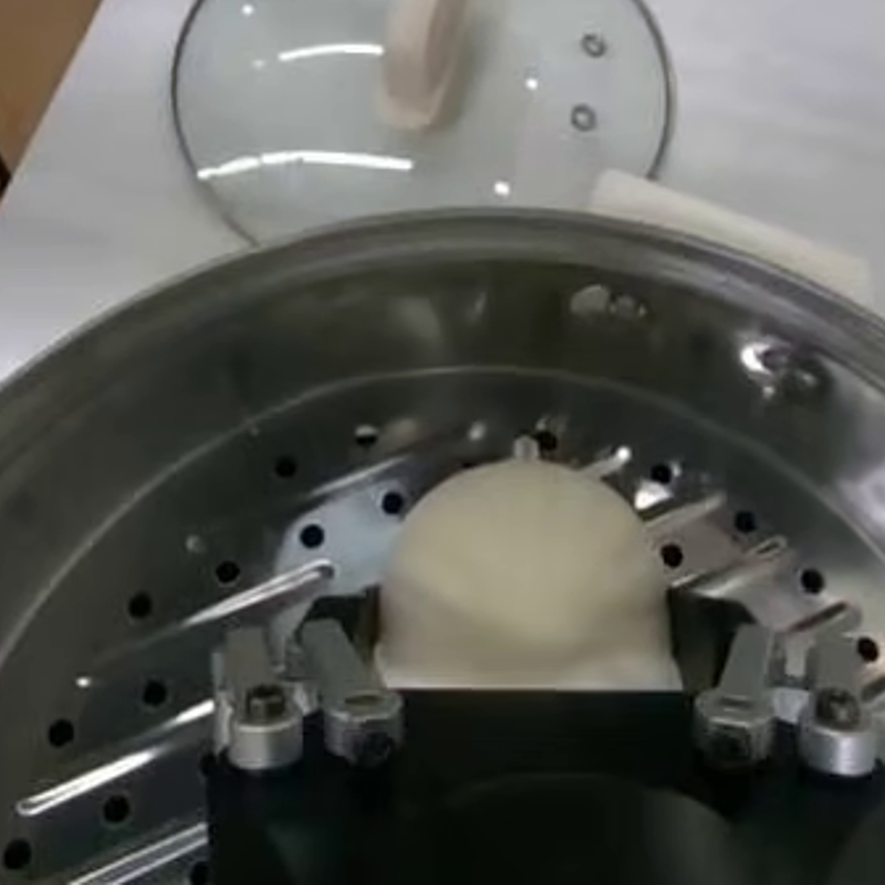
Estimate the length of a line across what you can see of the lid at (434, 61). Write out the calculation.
True span ~ 28.4 cm
Edge pixels: (172, 91), (659, 36)
Span in the image = sqrt((659 - 172)**2 + (91 - 36)**2) = 490 px
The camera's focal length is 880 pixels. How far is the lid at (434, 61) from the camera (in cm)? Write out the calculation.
Depth = focal length * true span / span in the image = 880 * 28.4 / 490 = 51.0 cm
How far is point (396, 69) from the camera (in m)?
0.433
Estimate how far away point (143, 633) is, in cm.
23.4
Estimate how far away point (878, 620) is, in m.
0.243
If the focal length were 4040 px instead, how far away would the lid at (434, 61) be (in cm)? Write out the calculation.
Depth = focal length * true span / span in the image = 4040 * 28.4 / 490 = 234.2 cm
